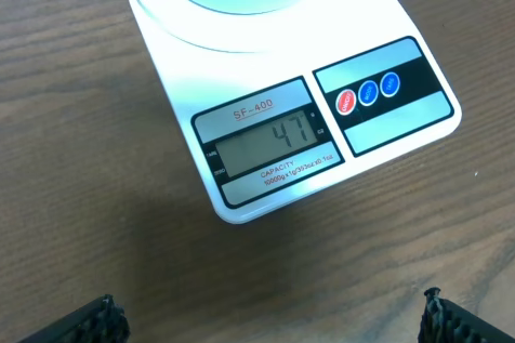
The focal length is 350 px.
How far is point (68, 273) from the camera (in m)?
0.182
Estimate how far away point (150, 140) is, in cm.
20.7
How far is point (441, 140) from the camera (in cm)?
21.3
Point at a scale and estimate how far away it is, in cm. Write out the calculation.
Pixel: (308, 91)
Endpoints: (175, 116), (409, 18)
Span in pixels = sqrt((409 - 175)^2 + (116 - 18)^2) = 254 px
Actual span: about 15.2 cm
Distance from the camera = focal length * actual span / span in pixels = 350 * 15.2 / 254 = 20.9 cm
